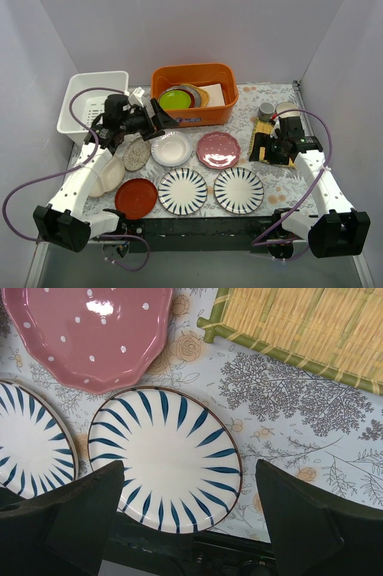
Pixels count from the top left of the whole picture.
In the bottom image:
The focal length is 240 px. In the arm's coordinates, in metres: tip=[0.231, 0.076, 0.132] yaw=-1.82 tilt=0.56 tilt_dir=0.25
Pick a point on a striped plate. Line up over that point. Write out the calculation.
Striped plate: pixel (164, 459)
Spot straight below the gripper: (220, 417)
Offset right in the picture ≈ -0.069 m
Offset up in the picture ≈ -0.065 m
Picture right, in the arm's axes = (cos(yaw), sin(yaw)) = (cos(-1.82), sin(-1.82)) = (-0.247, -0.969)
Picture up, in the arm's axes = (-sin(yaw), cos(yaw)) = (0.969, -0.247)
Move = offset right × picture right + offset up × picture up = -0.069 × (-0.247, -0.969) + (-0.065) × (0.969, -0.247) = (-0.046, 0.083) m
Goal = tip + move = (0.231, 0.076) + (-0.046, 0.083) = (0.185, 0.159) m
Length of the move = √((-0.046)² + 0.083²) = 0.095 m
Lined up already (within 0.02 m)? 0.095 ≥ 0.02, so no
